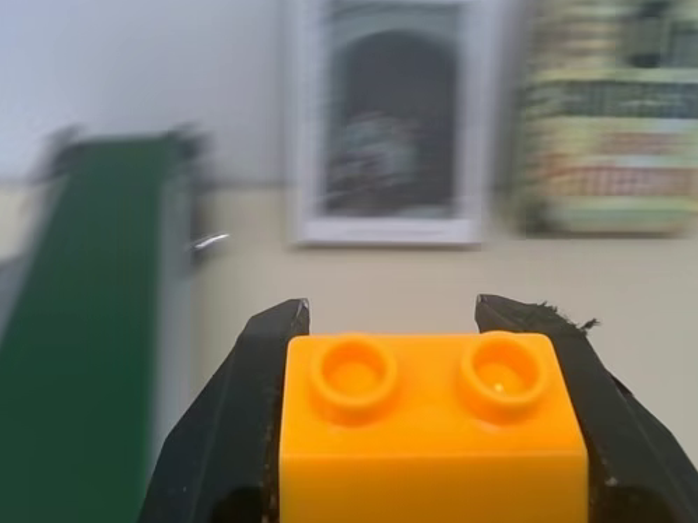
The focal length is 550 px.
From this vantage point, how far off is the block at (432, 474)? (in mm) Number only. 59
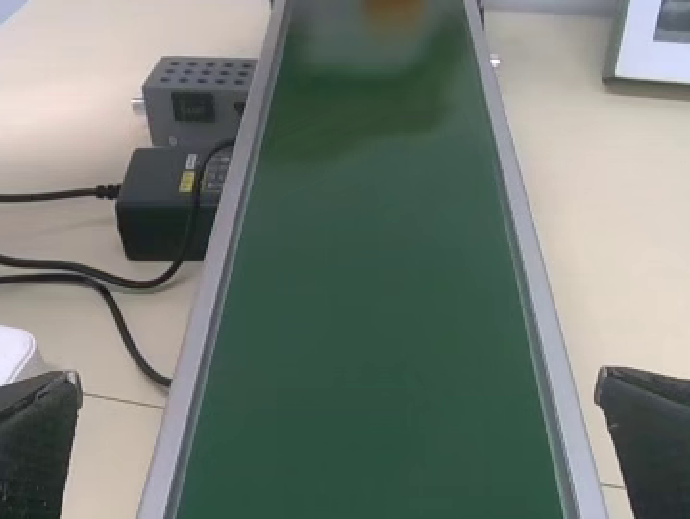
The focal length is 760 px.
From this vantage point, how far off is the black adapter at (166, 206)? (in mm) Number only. 328
